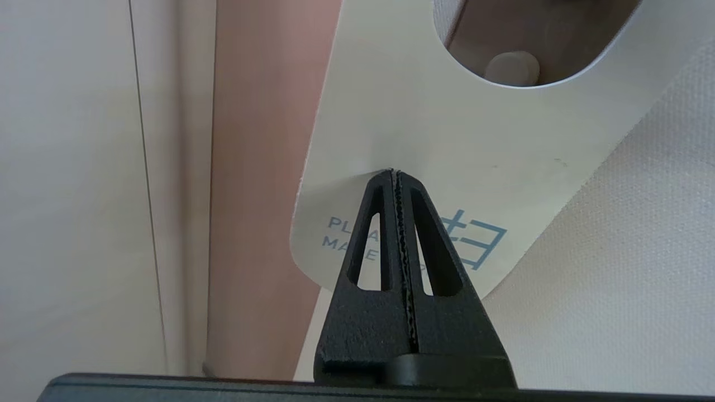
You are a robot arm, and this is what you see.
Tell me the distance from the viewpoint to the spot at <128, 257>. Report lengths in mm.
493
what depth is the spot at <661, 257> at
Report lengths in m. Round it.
0.13
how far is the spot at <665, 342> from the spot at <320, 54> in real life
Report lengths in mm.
315
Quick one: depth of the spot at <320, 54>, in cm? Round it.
33
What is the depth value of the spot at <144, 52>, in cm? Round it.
37
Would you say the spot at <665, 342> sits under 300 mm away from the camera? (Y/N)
Y
